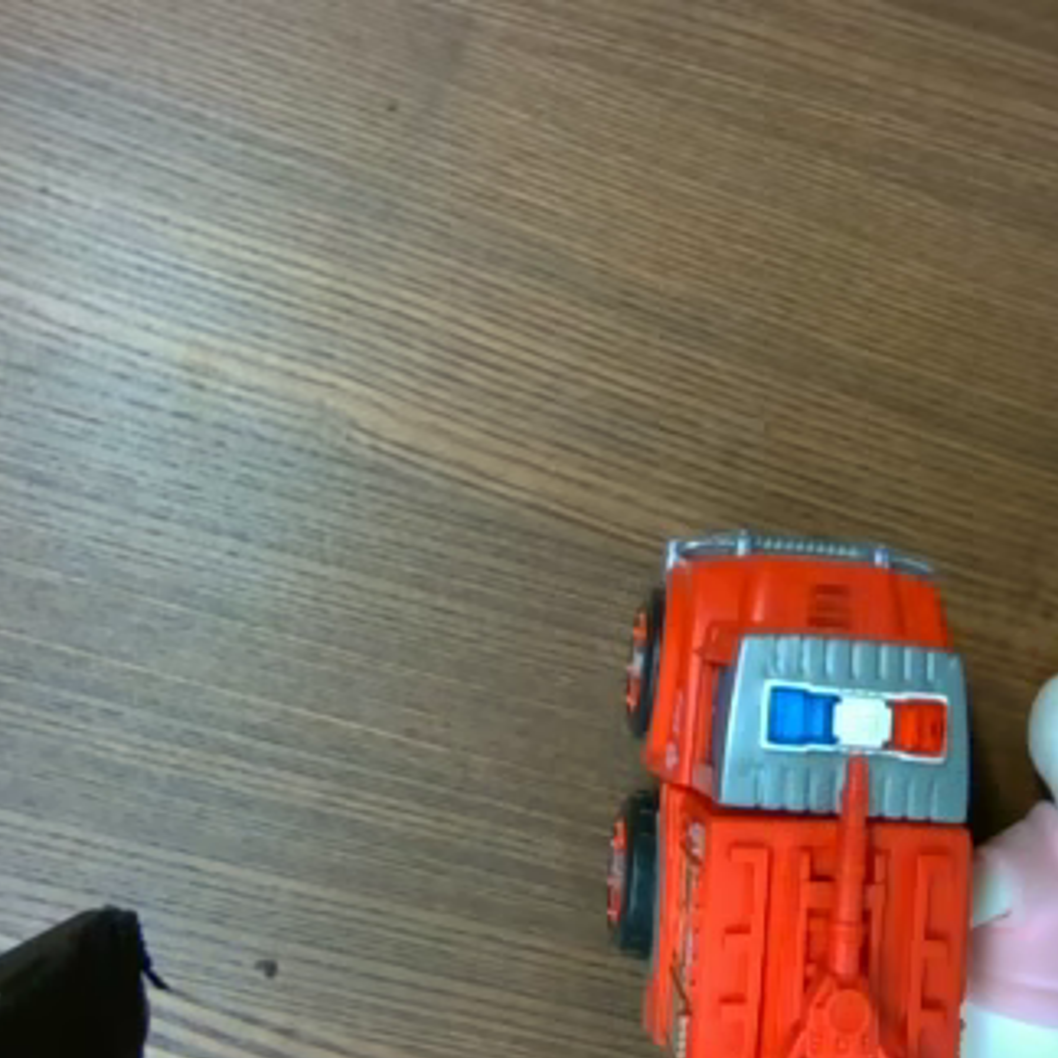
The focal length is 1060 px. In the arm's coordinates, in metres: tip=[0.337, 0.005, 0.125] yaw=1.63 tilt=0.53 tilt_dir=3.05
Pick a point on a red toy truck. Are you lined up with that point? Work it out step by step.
Red toy truck: at (795, 844)
Spot straight below the gripper: (603, 785)
Error right in the image: about 0.028 m
Error up in the image: about -0.002 m
Image right, in the arm's axes = (cos(yaw), sin(yaw)) = (cos(1.63), sin(1.63)) = (-0.059, 0.998)
Image up, in the arm's axes = (-sin(yaw), cos(yaw)) = (-0.998, -0.059)
Move = error right * image right + error up * image up = 0.028 * (-0.059, 0.998) + (-0.002) * (-0.998, -0.059) = (0.000, 0.028) m
Target = tip + move = (0.337, 0.005) + (0.000, 0.028) = (0.337, 0.033) m
Distance to move = sqrt(0.000^2 + 0.028^2) = 0.028 m
Lined up (within 0.02 m)? 0.028 >= 0.02, so no
